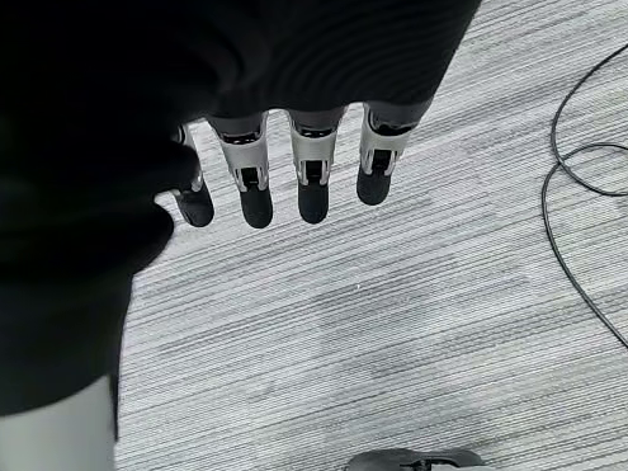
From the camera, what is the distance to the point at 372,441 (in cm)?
54.1

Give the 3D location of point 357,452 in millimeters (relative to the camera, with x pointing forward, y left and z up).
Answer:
(541, -59, -297)

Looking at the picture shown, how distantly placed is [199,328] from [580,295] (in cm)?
56.8

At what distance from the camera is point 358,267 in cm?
63.2

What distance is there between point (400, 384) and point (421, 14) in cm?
55.9

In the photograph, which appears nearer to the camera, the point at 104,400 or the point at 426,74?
the point at 104,400

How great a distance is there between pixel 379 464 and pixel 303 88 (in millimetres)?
529

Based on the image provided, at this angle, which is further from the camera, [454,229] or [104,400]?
[454,229]

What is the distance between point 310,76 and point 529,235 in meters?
0.606

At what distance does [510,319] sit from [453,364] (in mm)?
101

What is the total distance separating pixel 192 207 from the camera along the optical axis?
0.200 metres

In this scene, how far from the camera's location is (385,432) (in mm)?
540

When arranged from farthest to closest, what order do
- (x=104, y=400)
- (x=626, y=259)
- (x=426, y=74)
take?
(x=626, y=259) > (x=426, y=74) > (x=104, y=400)

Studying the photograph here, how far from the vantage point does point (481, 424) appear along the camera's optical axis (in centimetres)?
51.7

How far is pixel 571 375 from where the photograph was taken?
0.519 meters

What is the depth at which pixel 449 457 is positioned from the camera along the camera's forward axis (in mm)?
492

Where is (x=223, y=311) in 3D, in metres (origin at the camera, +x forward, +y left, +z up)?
(0.663, 0.150, -0.128)

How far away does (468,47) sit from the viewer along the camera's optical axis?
27.94 inches

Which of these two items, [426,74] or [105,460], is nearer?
[105,460]

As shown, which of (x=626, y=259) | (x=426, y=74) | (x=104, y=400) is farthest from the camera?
(x=626, y=259)

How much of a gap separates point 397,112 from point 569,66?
2.321ft

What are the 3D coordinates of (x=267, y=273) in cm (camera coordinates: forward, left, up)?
(66.6, 7.8, -6.4)

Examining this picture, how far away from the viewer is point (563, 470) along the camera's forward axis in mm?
487
